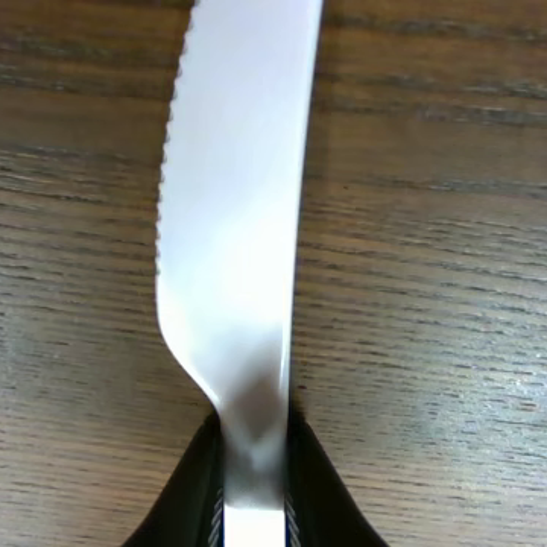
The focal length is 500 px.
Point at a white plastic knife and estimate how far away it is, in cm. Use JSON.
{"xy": [243, 85], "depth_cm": 6.9}
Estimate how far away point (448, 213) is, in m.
0.076
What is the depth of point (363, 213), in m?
0.077
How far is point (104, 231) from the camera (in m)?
0.079
